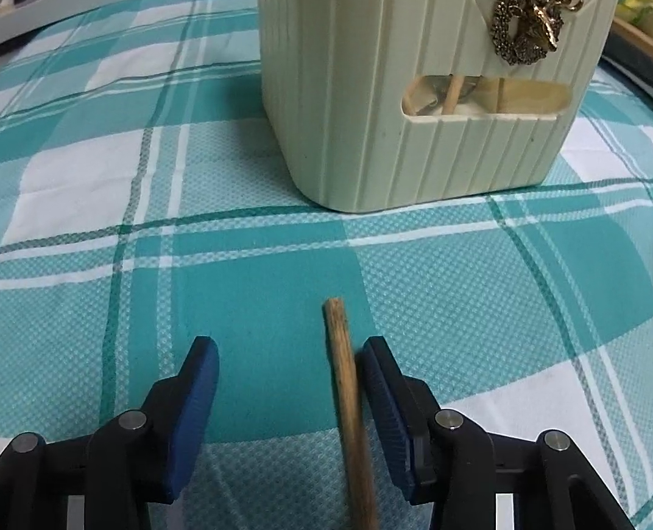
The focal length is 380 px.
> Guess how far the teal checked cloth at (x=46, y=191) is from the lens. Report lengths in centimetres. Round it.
The teal checked cloth at (x=46, y=191) sits about 16 centimetres away.
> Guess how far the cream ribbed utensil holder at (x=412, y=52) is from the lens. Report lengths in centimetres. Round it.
The cream ribbed utensil holder at (x=412, y=52) sits about 11 centimetres away.
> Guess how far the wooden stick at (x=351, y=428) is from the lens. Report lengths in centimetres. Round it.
The wooden stick at (x=351, y=428) sits about 11 centimetres away.
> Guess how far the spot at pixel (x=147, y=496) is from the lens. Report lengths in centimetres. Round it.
The spot at pixel (x=147, y=496) sits about 6 centimetres away.
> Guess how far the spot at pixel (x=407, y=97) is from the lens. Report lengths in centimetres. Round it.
The spot at pixel (x=407, y=97) sits about 12 centimetres away.
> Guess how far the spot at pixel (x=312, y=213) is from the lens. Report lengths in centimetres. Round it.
The spot at pixel (x=312, y=213) sits about 16 centimetres away.
